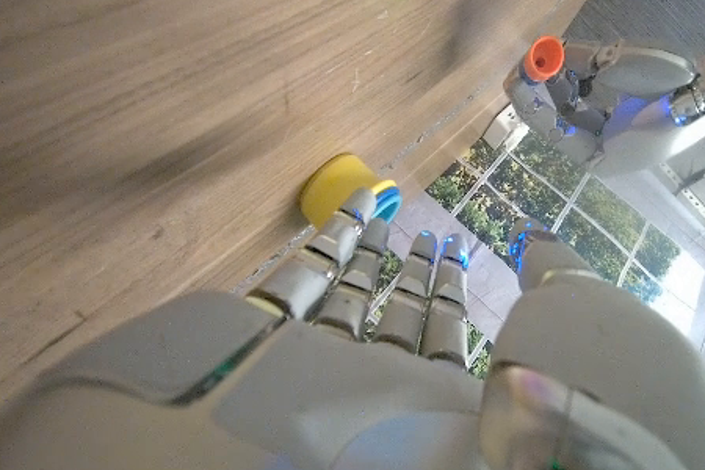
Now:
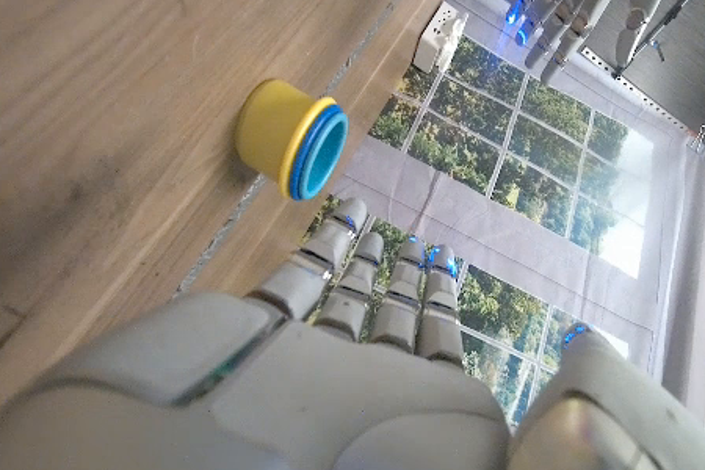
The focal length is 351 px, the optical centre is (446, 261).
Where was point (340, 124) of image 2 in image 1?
[394, 204]
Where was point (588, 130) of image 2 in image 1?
[638, 240]
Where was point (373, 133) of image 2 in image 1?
[429, 191]
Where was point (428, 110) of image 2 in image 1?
[485, 182]
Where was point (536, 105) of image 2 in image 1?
[591, 203]
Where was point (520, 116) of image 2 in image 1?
[573, 210]
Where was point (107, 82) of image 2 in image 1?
[210, 159]
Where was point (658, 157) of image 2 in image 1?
out of view
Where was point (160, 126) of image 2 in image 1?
[241, 187]
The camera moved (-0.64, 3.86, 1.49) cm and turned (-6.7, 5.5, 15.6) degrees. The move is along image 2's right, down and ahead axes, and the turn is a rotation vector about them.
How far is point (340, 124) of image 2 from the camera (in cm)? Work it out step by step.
Same point in image 1: (394, 204)
Lens distortion: small, but non-square pixels can throw off triangulation
Depth by eye ≈ 29.6 cm
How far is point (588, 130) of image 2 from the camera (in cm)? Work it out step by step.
Same point in image 1: (638, 240)
Lens distortion: small, but non-square pixels can throw off triangulation
Depth by eye ≈ 89.5 cm
